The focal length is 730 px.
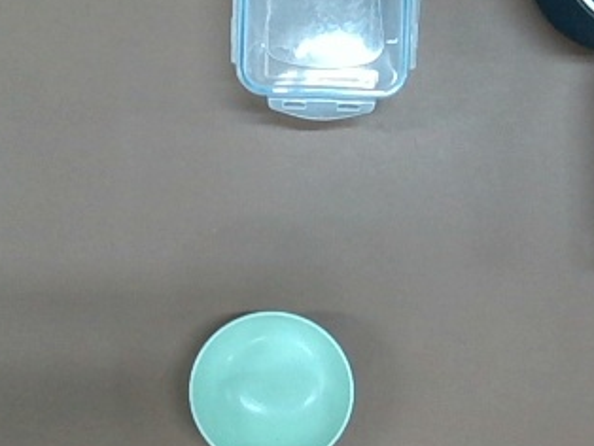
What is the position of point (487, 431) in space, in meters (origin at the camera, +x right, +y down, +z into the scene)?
(0.169, 0.186, 0.637)

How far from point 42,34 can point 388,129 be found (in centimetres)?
30.2

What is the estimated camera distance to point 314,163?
0.629 metres

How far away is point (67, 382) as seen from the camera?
0.639 m

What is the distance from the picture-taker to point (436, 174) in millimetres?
628

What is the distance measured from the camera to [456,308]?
2.076 feet

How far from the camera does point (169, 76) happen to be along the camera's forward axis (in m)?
0.627

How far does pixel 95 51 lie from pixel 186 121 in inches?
3.75

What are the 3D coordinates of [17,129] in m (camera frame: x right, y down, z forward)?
(-0.236, -0.079, 0.630)

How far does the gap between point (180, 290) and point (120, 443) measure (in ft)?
0.484

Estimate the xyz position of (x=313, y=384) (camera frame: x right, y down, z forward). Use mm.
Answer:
(14, 140, 626)

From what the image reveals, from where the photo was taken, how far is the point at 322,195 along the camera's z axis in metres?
0.630

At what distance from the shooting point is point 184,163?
63.0 centimetres

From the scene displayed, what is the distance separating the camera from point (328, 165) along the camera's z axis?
629mm

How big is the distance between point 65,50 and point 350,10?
24.1cm

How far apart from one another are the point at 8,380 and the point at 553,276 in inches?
19.09

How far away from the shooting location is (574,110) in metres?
0.624

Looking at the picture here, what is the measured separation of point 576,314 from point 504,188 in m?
0.129
